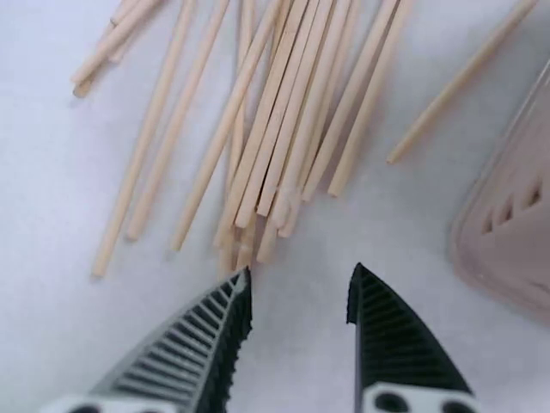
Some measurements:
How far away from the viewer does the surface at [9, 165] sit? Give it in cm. 21.0 cm, roughly.
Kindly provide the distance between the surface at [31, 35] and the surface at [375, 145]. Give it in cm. They're about 20.5 cm apart.
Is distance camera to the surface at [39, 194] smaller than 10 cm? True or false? false
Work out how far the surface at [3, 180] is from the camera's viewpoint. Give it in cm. That's 20.9 cm.
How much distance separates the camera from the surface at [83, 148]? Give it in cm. I'd say 20.0 cm.
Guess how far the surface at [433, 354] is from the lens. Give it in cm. 8.9 cm or so.
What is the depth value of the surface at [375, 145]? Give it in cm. 16.2 cm or so.
